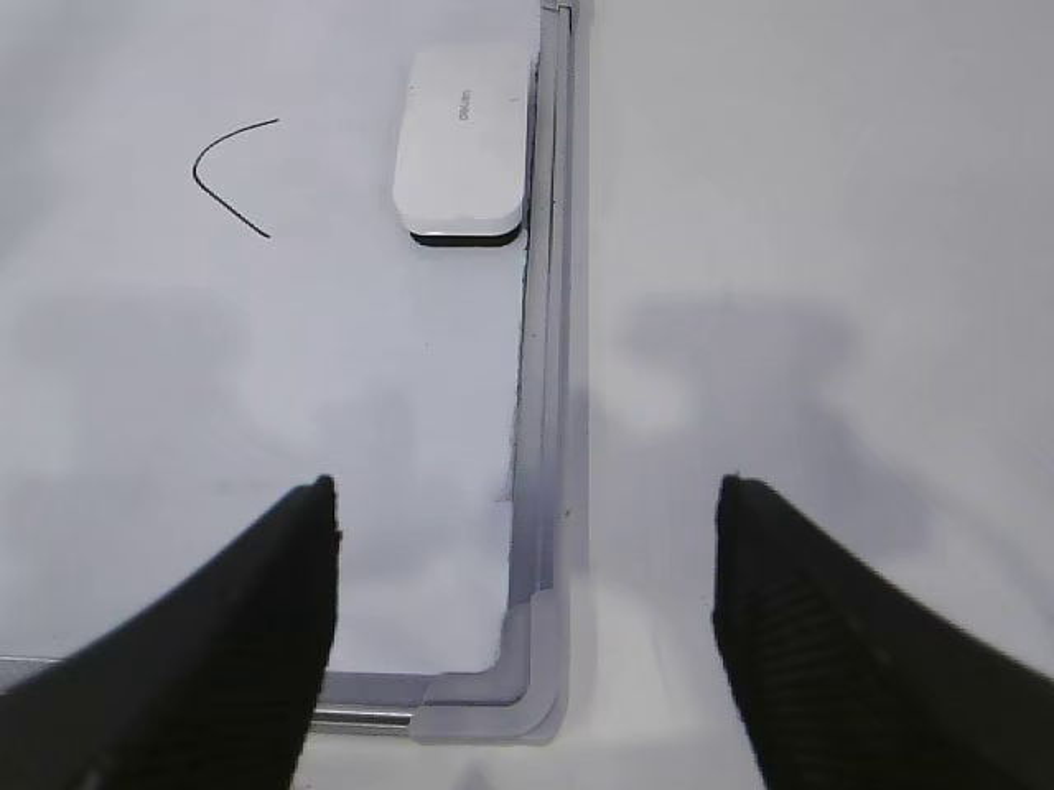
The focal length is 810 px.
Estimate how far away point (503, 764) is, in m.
0.279
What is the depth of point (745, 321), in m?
0.376
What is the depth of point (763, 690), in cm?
10.1
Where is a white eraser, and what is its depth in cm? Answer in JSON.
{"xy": [463, 139], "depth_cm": 39.7}
